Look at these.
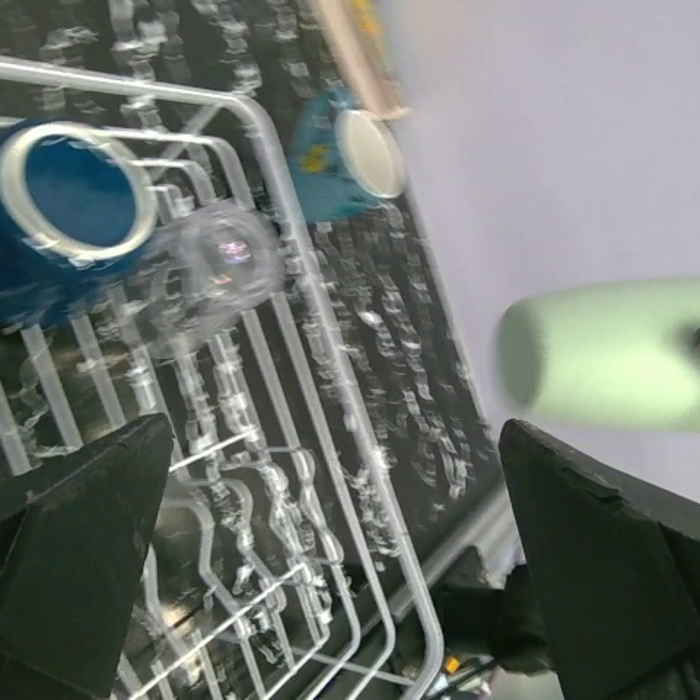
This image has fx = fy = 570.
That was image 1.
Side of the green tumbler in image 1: right.
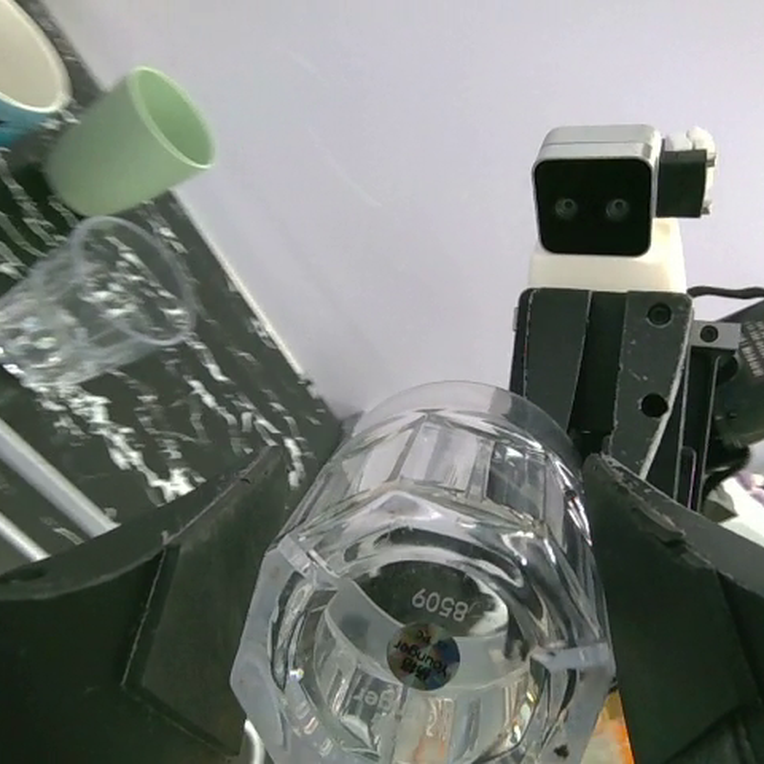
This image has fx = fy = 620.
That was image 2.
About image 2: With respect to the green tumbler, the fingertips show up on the right side of the frame.
